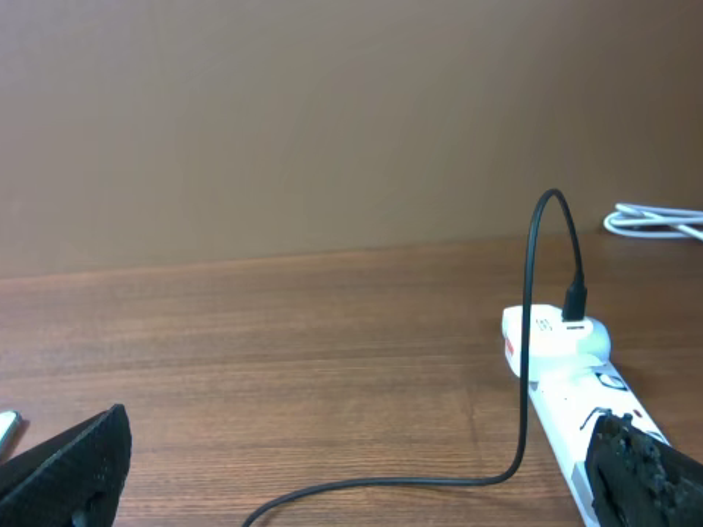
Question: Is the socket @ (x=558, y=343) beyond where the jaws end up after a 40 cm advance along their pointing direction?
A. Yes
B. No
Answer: B

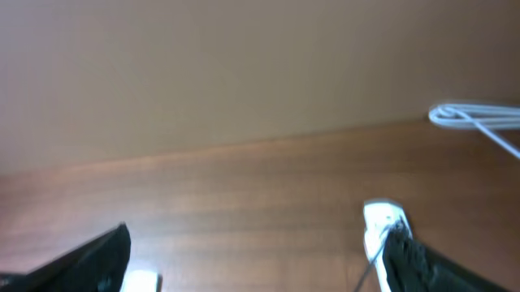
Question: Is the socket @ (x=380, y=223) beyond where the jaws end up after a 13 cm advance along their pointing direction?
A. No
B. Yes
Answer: B

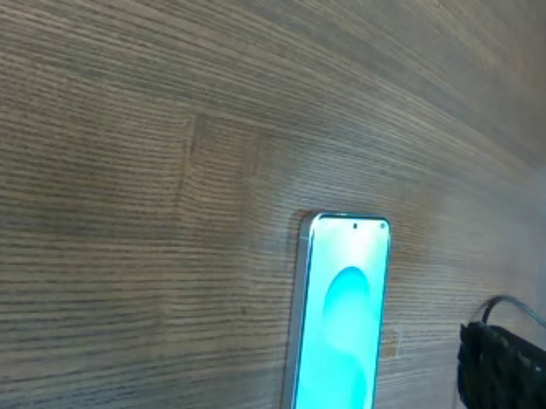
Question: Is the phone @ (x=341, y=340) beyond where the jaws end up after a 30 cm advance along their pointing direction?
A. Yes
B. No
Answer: B

